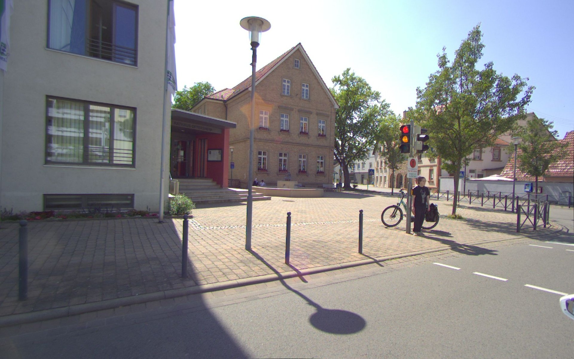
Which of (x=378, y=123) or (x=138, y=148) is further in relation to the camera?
(x=378, y=123)

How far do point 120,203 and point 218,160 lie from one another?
7.97 meters

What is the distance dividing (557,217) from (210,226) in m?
18.8

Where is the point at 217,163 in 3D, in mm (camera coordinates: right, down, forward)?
(-4328, -1054, 17853)

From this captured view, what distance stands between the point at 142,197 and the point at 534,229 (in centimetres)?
1350

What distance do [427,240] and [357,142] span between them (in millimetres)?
35344

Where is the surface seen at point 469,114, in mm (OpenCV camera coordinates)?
(7199, -2587, 11769)

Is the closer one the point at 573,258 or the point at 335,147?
the point at 573,258

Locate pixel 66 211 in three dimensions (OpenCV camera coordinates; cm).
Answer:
(-619, 79, 817)

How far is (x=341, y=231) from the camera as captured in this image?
27.9 ft

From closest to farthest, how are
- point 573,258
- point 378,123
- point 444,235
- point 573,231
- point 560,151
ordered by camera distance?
1. point 573,258
2. point 444,235
3. point 573,231
4. point 560,151
5. point 378,123

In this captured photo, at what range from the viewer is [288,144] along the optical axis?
32288 millimetres

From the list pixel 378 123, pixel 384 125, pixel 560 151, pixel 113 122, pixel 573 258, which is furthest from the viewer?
pixel 378 123

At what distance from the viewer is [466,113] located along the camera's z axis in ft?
40.5

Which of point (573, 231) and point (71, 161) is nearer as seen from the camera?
point (71, 161)

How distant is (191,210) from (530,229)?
12.0m

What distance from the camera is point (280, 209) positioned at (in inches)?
482

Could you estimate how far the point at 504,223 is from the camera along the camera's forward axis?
37.5 ft

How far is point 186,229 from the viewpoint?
7494 mm

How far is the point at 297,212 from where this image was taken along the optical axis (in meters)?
11.7

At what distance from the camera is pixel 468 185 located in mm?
36665

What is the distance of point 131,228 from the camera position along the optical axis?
7236 mm

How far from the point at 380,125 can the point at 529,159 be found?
17.6 metres
